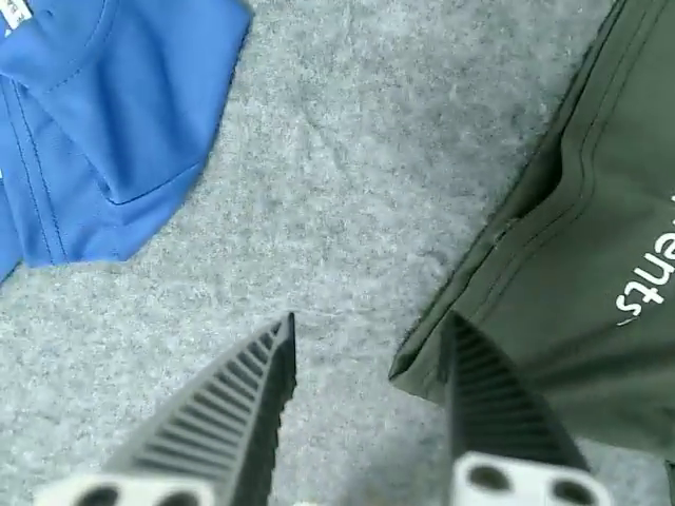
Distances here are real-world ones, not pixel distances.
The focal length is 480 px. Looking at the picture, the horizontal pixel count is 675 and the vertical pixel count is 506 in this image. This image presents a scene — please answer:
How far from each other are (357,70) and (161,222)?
103mm

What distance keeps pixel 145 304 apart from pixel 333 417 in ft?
0.34

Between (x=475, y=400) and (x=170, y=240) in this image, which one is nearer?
(x=475, y=400)

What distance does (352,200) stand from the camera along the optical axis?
0.21 meters

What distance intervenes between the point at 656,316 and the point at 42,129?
27.7 cm

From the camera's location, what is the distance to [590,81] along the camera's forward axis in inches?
7.88

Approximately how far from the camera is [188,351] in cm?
22.0

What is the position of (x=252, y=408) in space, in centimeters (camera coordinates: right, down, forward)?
(-1.5, 3.1, 9.4)

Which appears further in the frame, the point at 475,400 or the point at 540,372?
the point at 540,372

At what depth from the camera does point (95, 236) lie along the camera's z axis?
0.20 m

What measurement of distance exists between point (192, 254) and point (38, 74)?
3.45 inches

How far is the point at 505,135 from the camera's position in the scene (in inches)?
8.14

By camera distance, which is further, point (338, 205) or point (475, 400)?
point (338, 205)

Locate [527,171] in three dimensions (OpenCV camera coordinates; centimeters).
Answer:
(8.6, -3.5, 20.9)

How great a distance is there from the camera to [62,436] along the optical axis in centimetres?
22.5

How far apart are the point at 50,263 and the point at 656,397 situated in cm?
28.6

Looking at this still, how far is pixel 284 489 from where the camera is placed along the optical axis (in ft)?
0.80

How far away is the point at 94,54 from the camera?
0.551ft

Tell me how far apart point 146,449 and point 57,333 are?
157mm

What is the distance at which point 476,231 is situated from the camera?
0.720ft

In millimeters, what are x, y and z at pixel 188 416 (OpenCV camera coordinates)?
(-27, 31, 92)
